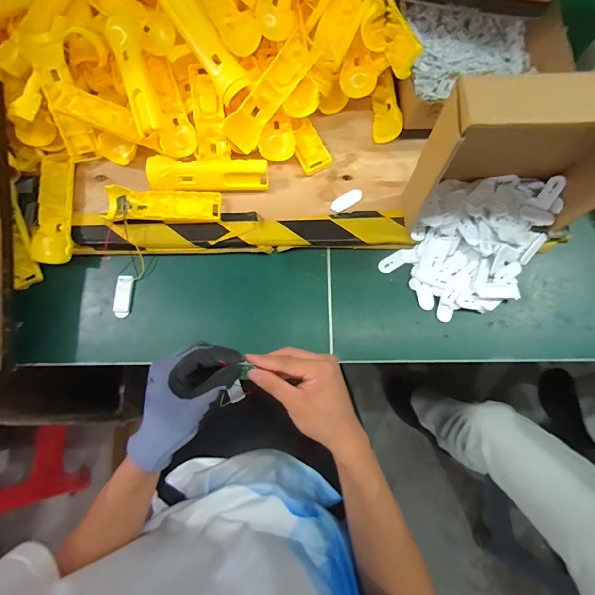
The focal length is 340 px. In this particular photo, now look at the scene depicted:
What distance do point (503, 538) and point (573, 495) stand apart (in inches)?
24.22

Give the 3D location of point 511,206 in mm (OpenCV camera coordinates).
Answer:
(286, -121, 448)

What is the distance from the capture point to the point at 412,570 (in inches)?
14.78

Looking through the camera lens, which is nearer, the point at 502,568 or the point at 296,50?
the point at 296,50

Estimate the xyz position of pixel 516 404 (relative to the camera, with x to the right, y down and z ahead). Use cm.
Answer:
(73.1, 35.8, 112.7)

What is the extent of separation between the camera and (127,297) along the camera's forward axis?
0.473 meters

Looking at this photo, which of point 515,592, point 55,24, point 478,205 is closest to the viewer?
point 478,205

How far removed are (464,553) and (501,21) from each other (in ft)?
4.407

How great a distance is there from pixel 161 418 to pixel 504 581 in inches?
49.58

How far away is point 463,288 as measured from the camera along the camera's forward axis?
0.458 m

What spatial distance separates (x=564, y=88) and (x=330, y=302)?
1.058 ft

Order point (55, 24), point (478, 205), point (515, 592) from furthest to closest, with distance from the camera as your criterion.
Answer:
point (515, 592)
point (55, 24)
point (478, 205)

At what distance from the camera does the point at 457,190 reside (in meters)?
0.447

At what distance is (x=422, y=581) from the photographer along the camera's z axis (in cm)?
37.4

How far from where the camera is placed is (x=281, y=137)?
0.489m

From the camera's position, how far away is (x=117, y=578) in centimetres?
30.4

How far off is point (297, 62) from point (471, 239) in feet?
1.087

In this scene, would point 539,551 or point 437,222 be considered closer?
point 437,222

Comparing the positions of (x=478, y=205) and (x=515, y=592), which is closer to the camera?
(x=478, y=205)

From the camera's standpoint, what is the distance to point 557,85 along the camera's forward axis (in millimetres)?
300

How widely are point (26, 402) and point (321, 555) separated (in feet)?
2.225

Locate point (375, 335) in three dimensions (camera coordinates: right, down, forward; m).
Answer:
(0.108, 0.052, 0.464)

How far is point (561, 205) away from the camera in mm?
442
